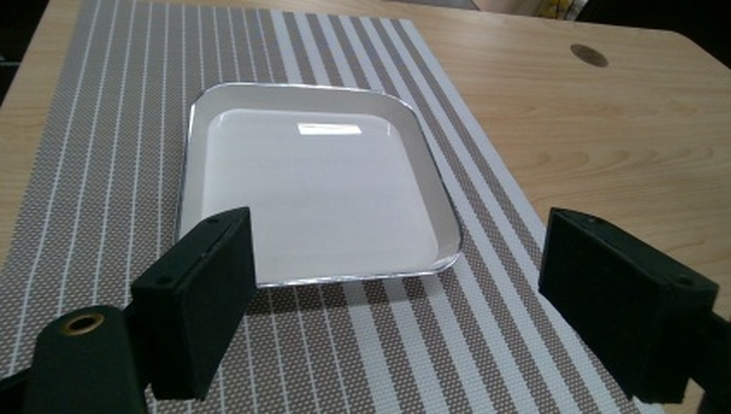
For the white tray near <314, 202> versus the spot at <564, 261>, the deeper object is the white tray near <314, 202>.
Between the white tray near <314, 202> and the striped mat near <111, 130>, the distance is 13.3 cm.
The striped mat near <111, 130> has a depth from the camera of 22.7 cm.
The distance from the camera to the spot at <545, 169> is 29.6 cm.
When the spot at <319, 313> and the spot at <93, 314> are compared by distance to the camera, the closer is the spot at <93, 314>.
By my estimate, the spot at <535, 154> is 30.5 cm from the camera.
